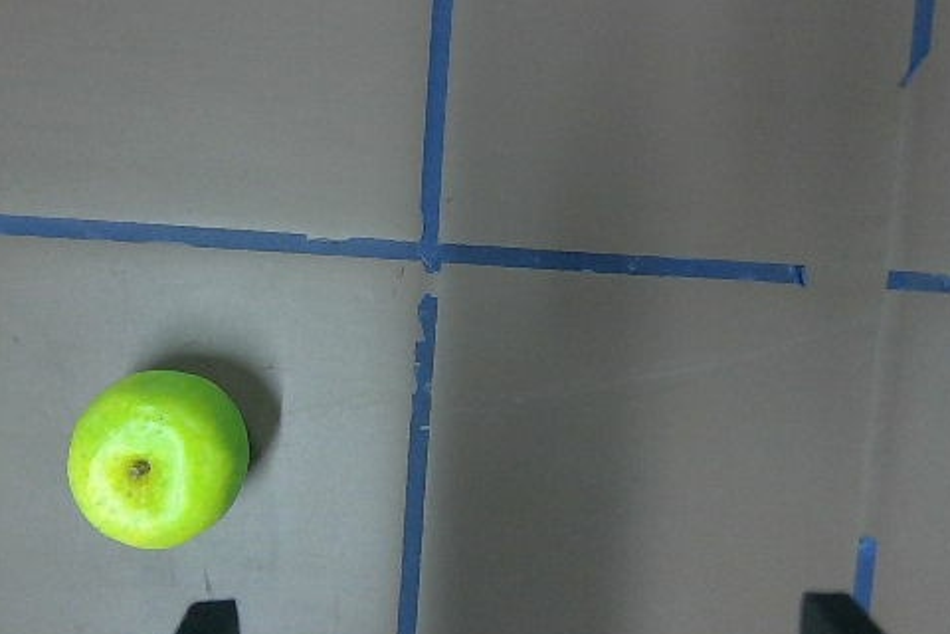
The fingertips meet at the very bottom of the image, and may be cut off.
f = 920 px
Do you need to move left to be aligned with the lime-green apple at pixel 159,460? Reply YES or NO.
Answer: YES
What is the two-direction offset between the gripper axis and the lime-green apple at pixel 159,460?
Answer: 14.2 centimetres to the left / 4.9 centimetres down
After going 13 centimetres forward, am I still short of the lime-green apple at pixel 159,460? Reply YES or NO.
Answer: YES
